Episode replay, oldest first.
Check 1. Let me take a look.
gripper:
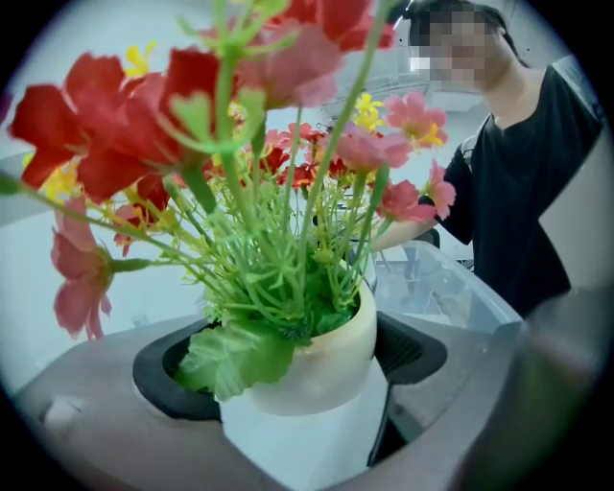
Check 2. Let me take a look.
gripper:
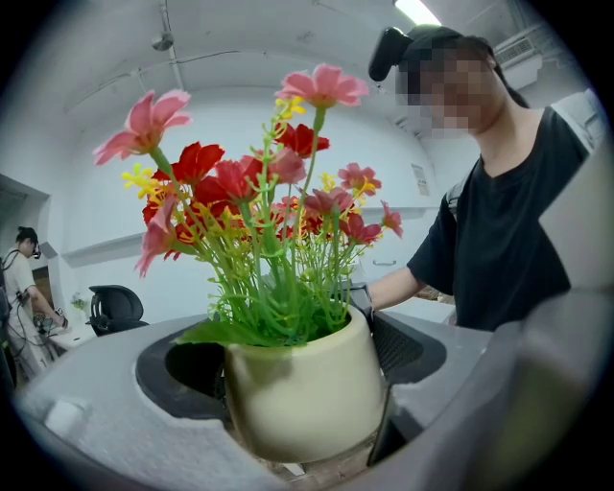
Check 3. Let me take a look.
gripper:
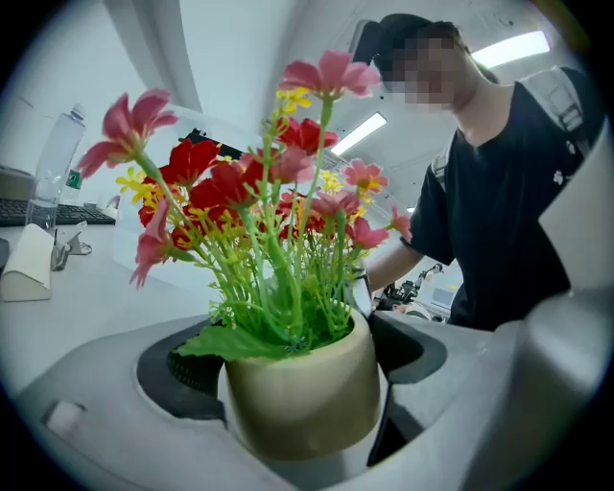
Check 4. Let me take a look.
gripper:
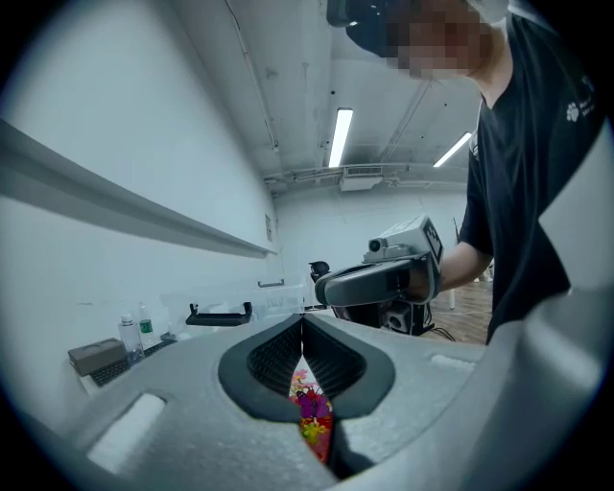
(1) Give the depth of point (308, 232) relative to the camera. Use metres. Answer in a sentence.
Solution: The distance between the camera and point (308, 232) comes out to 3.09 m.
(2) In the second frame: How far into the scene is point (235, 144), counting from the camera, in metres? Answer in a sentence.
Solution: Looking through the camera, point (235, 144) is about 0.78 m away.
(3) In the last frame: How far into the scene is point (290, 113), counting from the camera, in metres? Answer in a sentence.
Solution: From the look of it, point (290, 113) is 1.55 m from the camera.
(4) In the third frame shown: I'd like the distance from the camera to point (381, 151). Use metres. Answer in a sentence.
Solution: Point (381, 151) appears at a camera distance of 2.15 m.
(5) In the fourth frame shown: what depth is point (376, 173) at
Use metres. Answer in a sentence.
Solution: Seen from the camera, point (376, 173) lies at a depth of 2.46 m.
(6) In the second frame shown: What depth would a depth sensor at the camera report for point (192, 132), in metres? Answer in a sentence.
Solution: In camera coordinates, point (192, 132) has a depth of 0.65 m.
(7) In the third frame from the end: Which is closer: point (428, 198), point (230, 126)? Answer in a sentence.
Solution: Point (428, 198) and point (230, 126) differ in depth, and the closer of them is point (230, 126).
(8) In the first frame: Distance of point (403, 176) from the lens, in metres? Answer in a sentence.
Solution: Point (403, 176) lies at roughly 1.73 m from the camera.
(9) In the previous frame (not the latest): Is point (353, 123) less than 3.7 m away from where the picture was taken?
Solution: Yes.
